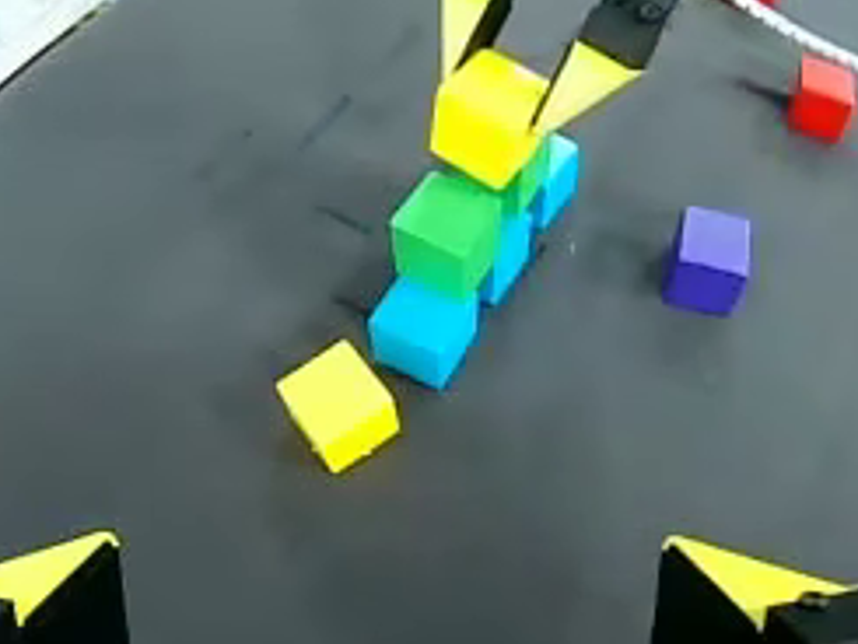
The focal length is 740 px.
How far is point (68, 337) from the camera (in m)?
0.308
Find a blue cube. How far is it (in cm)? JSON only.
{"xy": [418, 330], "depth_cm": 26.1}
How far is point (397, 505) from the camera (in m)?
0.255
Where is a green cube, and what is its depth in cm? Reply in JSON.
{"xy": [450, 218], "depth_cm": 25.3}
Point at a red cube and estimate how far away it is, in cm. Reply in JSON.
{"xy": [824, 103], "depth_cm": 32.3}
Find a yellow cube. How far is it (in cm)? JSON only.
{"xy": [341, 404], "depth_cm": 24.9}
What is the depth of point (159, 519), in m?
0.257
